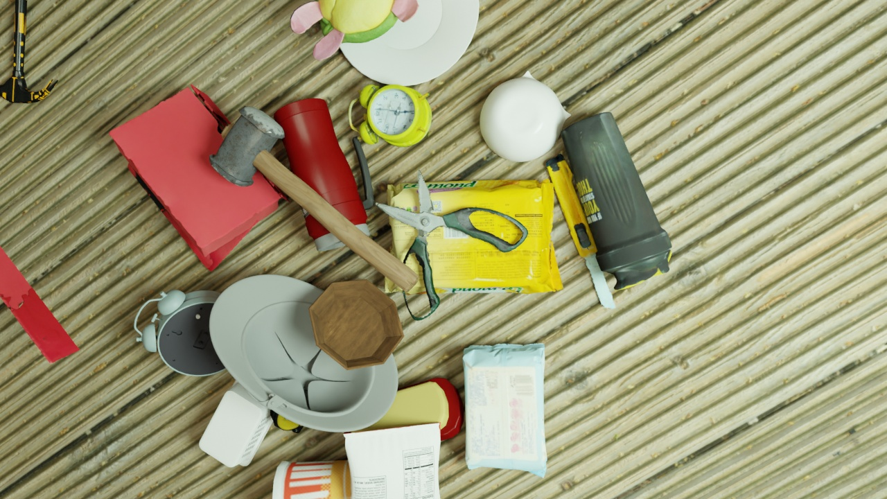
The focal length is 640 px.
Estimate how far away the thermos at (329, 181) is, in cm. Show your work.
Edge pixels: (295, 101), (343, 245)
Physical span parallel to the image plane: about 21.3 cm
Apparent span = sqrt((343 - 295)^2 + (245 - 101)^2) = 152 px
Distance from the camera = focal length * physical span / apparent span = 640 * 21.3 / 152 = 89.7 cm
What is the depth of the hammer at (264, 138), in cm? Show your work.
Edge pixels: (211, 156), (416, 283)
Physical span parallel to the image plane: about 31.2 cm
Apparent span = sqrt((416 - 211)^2 + (283 - 156)^2) = 241 px
Distance from the camera = focal length * physical span / apparent span = 640 * 31.2 / 241 = 82.9 cm
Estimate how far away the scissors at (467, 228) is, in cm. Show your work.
Edge pixels: (409, 314), (523, 225)
Physical span parallel to the image plane: about 19.0 cm
Apparent span = sqrt((523 - 409)^2 + (314 - 225)^2) = 145 px
Distance from the camera = focal length * physical span / apparent span = 640 * 19.0 / 145 = 83.9 cm
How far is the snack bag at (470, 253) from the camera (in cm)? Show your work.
Edge pixels: (378, 207), (554, 207)
Physical span parallel to the image plane: about 24.0 cm
Apparent span = 554 - 378 = 176 px
Distance from the camera = focal length * physical span / apparent span = 640 * 24.0 / 176 = 87.3 cm
